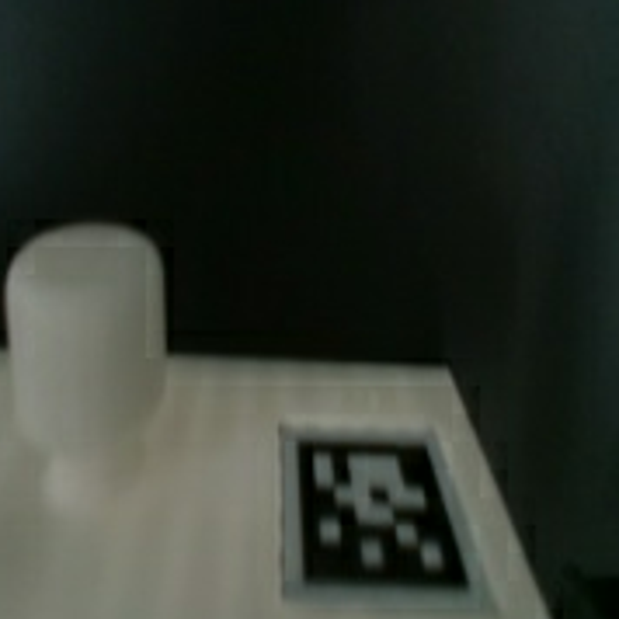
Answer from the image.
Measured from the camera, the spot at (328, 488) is 7.7 cm away.
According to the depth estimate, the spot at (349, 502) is 7.6 cm from the camera.
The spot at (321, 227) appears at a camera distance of 9.4 cm.
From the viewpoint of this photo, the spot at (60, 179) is 9.0 cm away.
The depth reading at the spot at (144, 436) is 8.0 cm.
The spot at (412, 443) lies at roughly 8.6 cm from the camera.
